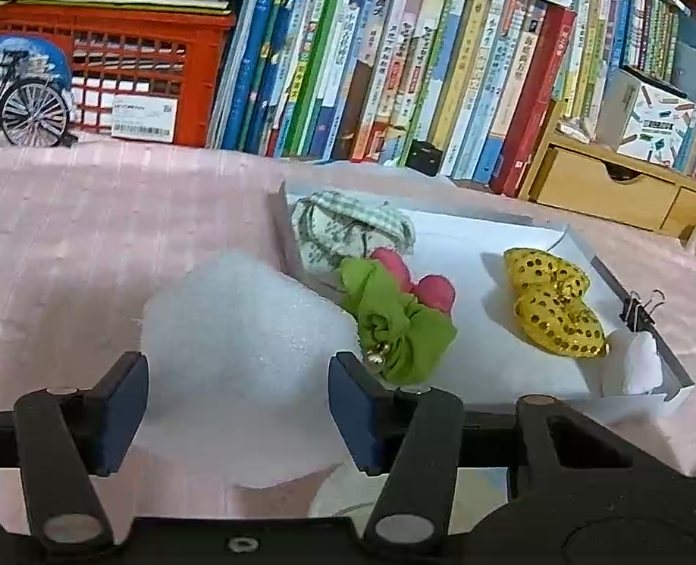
**In terms of distance to the camera, which is greater: the spot at x=78, y=493 or the spot at x=275, y=241?**
the spot at x=275, y=241

**Distance from the spot at x=275, y=241 to the spot at x=67, y=69?**
9.7 in

**Which is at a greater distance from the camera, the spot at x=63, y=431 or the spot at x=606, y=127?**
the spot at x=606, y=127

**How far is the spot at x=67, y=69 from me, looking through this camera?**
17.0 in

**I'd like the distance from the camera to the spot at x=654, y=384.**
14.1 in

